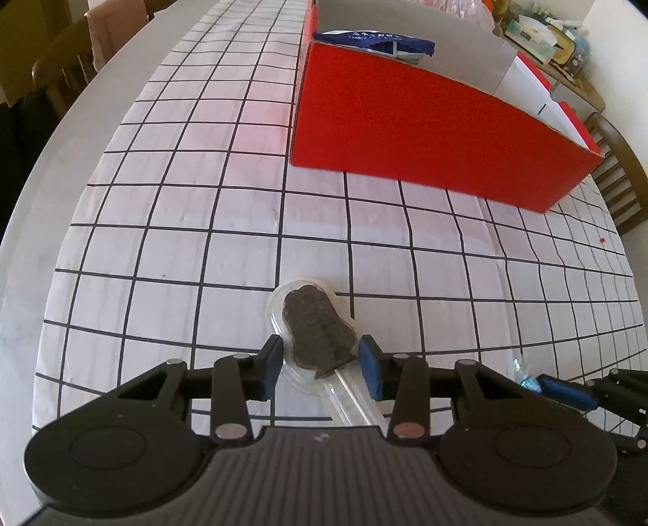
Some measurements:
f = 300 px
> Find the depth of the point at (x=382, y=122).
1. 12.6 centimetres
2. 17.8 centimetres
2
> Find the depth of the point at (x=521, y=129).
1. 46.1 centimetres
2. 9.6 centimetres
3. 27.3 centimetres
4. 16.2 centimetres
4
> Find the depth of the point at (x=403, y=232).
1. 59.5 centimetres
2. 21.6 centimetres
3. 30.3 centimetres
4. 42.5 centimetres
2
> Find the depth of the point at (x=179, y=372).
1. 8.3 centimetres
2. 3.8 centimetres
1
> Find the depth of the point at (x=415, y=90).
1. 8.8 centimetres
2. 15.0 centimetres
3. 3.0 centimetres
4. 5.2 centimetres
2
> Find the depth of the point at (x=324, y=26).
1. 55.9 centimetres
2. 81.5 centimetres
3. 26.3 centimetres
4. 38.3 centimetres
3
